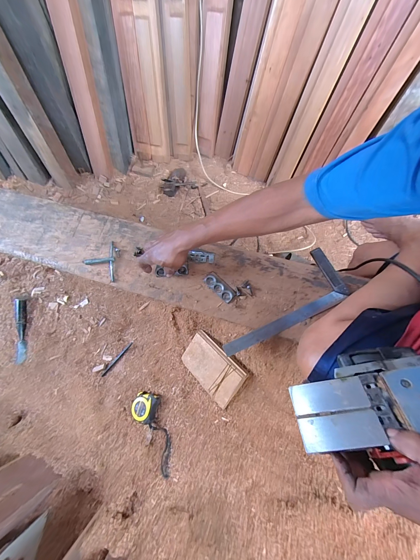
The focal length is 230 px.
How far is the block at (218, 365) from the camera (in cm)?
57.5
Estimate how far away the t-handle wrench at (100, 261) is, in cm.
58.1
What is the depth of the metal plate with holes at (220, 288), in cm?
54.6
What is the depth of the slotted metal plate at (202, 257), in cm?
56.2
